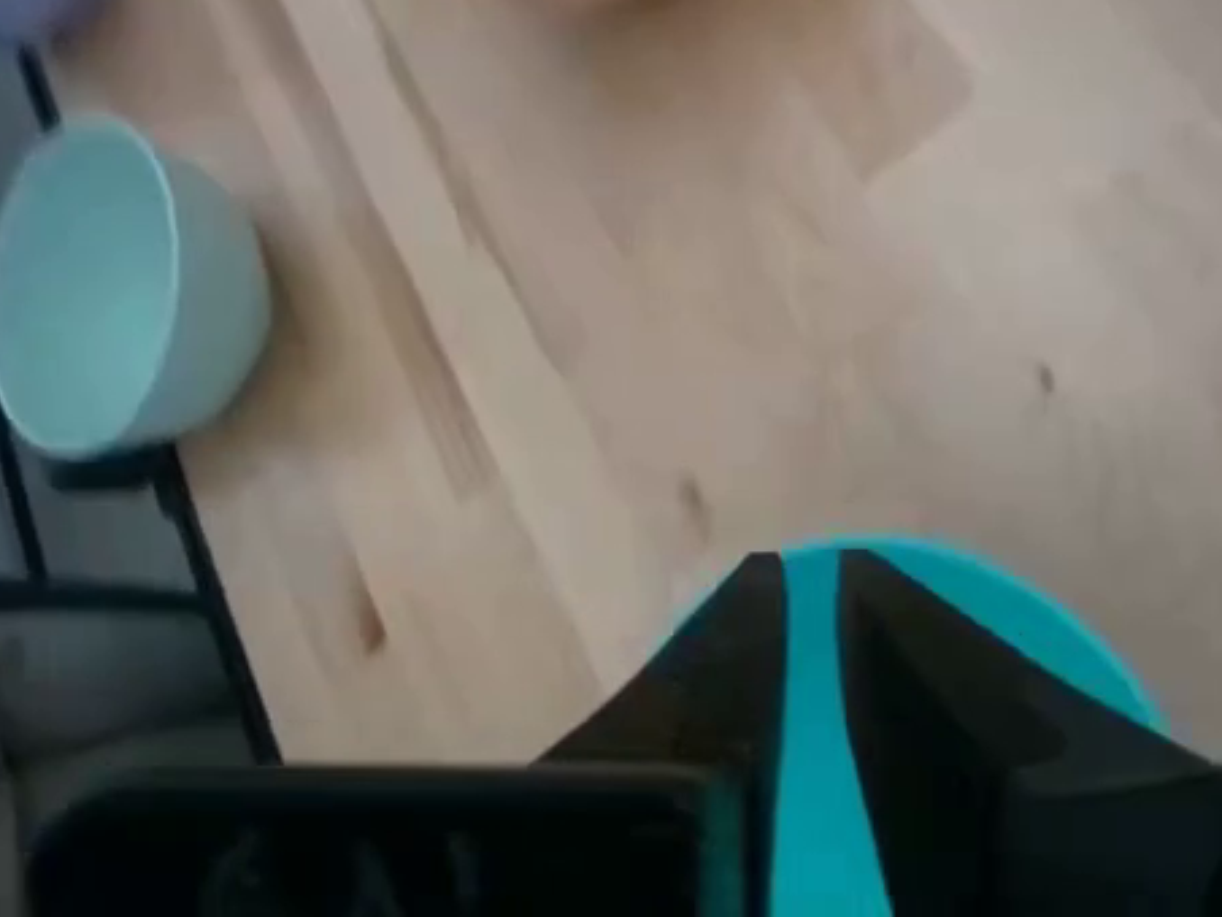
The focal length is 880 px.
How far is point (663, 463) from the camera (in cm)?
33.8
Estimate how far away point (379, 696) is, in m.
0.398
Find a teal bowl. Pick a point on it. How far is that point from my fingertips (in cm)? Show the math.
Where the fingertips would meet: at (805, 584), depth ≈ 10.9 cm
Teal bowl: at (125, 282), depth ≈ 43.3 cm
Forward = object depth - fingertip depth = 43.3 - 10.9 = 32.4 cm
Right of the fingertips ≈ -30.8 cm
Down from the fingertips ≈ -9.5 cm
Straight-line distance = √(forward² + right² + down²) = √(32.4² + (-30.8)² + (-9.5)²) = 45.7 cm
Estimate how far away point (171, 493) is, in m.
0.456
